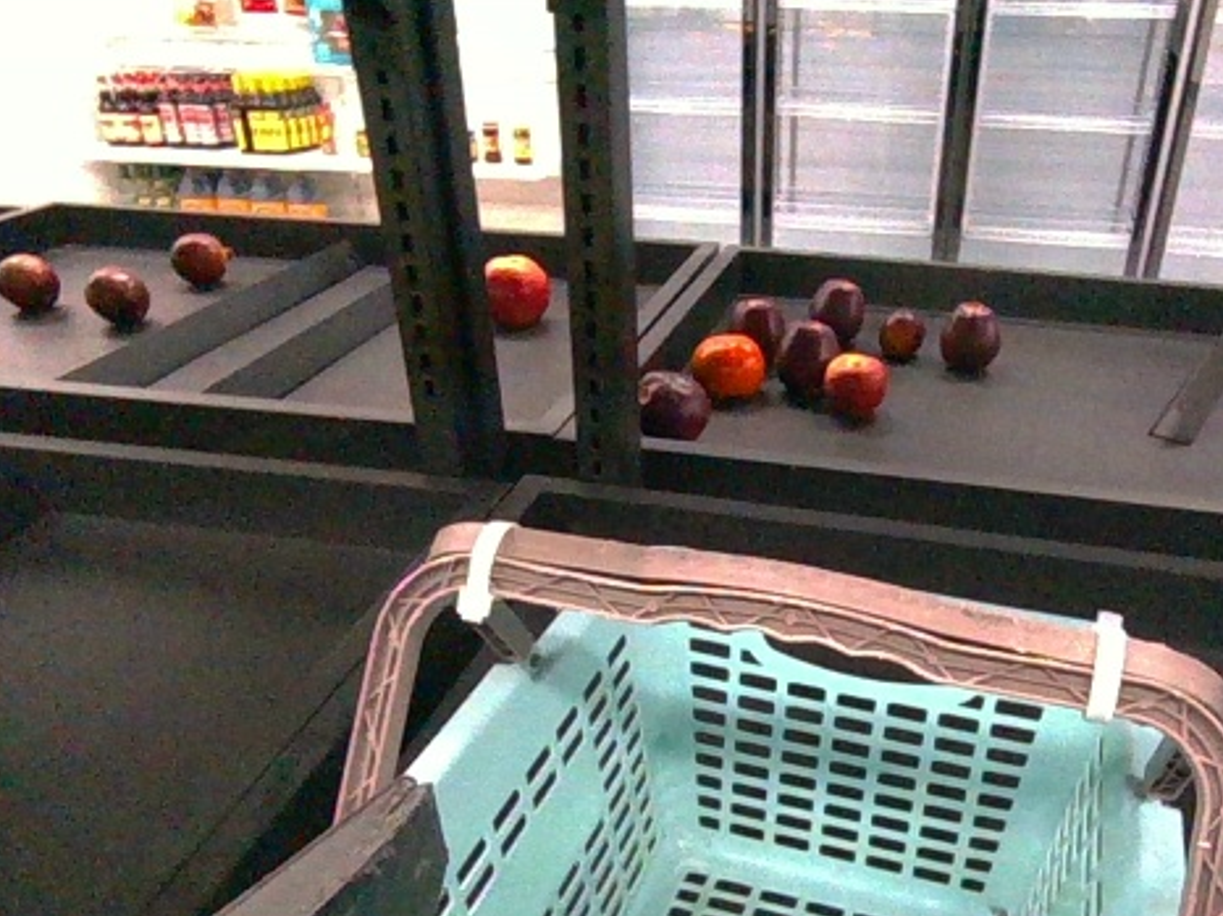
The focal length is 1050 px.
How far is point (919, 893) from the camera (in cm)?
59.9
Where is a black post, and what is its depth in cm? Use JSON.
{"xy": [583, 93], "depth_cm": 75.1}
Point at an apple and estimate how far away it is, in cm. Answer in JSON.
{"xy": [856, 379], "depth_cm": 121.2}
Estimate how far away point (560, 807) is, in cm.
49.4
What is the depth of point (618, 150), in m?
0.784
